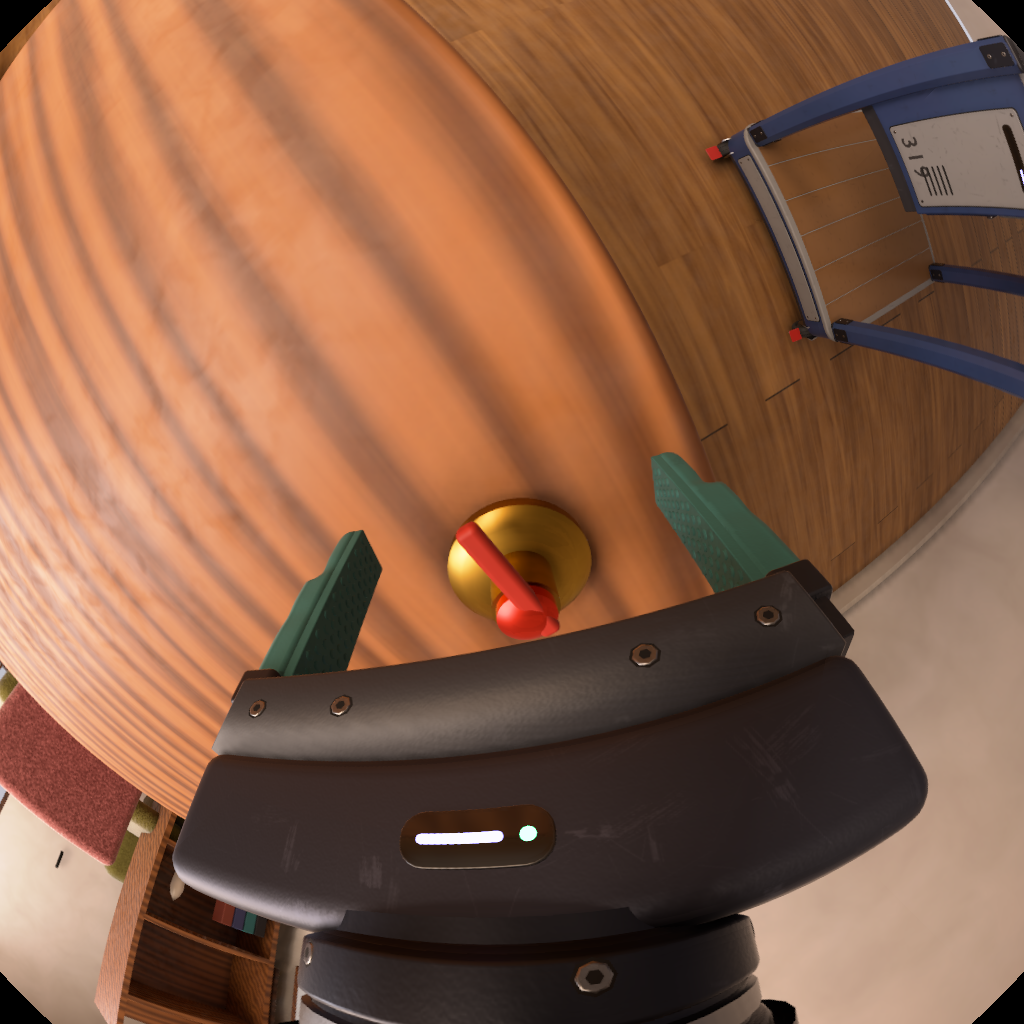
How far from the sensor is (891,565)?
1197 millimetres

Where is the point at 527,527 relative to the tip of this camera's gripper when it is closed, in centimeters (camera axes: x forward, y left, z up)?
(4.5, -0.9, -0.6)

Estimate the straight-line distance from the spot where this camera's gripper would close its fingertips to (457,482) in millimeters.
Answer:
56

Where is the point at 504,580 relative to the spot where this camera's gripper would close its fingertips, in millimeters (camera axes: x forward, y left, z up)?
(14, 2, -26)

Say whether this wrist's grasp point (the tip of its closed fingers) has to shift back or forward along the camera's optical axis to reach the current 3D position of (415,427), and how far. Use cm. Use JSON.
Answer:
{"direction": "forward", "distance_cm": 3.3}

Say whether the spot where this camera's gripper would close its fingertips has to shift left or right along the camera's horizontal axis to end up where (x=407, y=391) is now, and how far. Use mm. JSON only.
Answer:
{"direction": "left", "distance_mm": 46}

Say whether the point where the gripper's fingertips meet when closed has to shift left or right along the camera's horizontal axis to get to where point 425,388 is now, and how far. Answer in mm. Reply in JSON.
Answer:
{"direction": "left", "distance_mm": 37}

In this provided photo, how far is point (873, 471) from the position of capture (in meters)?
1.080

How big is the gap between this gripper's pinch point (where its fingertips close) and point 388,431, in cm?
7.6

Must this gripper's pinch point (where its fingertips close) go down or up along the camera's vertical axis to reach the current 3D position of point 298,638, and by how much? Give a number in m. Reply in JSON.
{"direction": "down", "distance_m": 0.034}

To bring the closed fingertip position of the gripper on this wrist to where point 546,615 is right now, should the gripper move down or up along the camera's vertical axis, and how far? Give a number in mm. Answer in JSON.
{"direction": "down", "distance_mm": 44}

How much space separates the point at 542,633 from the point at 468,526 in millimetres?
63

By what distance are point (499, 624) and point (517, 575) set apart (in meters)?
0.029

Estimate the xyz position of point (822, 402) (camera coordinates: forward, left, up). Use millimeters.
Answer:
(960, -920, 325)

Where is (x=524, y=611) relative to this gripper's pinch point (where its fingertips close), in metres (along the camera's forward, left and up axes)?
(0.022, -0.007, -0.041)

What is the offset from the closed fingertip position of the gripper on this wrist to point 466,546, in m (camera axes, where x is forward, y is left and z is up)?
(0.006, 0.016, -0.012)

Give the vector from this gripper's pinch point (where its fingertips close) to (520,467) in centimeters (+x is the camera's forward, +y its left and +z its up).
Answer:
(4.6, -0.6, 2.3)

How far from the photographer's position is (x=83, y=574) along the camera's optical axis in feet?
0.681

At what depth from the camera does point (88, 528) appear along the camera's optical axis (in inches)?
7.52
